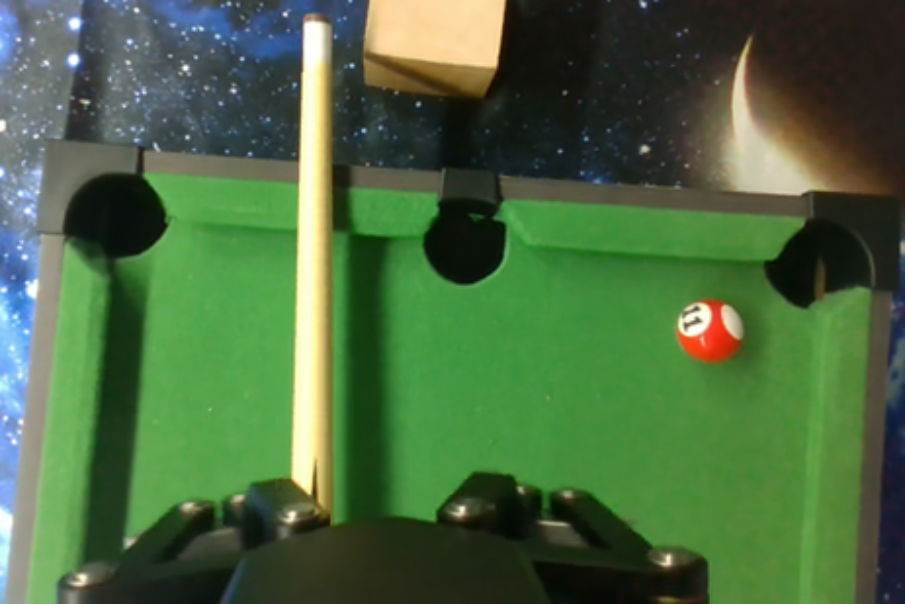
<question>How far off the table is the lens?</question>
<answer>42.7 cm</answer>
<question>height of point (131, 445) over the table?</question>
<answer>5.3 cm</answer>
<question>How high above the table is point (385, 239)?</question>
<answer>5.3 cm</answer>
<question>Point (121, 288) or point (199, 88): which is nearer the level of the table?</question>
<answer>point (199, 88)</answer>
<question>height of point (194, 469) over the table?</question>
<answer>5.3 cm</answer>
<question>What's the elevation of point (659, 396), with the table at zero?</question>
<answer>5.4 cm</answer>
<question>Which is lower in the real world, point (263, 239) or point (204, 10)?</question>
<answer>point (204, 10)</answer>
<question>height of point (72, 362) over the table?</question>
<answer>7.0 cm</answer>
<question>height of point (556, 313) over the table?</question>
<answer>5.4 cm</answer>
